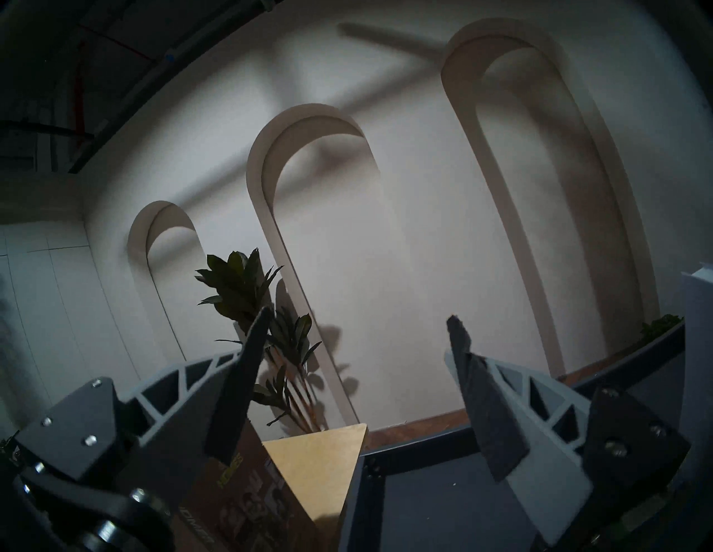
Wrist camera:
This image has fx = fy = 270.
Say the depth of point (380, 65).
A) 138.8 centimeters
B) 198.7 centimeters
A
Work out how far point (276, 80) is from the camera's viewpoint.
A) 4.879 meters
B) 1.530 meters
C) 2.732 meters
B
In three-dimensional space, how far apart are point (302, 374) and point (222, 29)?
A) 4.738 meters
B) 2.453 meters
B
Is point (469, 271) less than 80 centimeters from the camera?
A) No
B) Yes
A
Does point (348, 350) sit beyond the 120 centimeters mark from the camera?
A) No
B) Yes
B
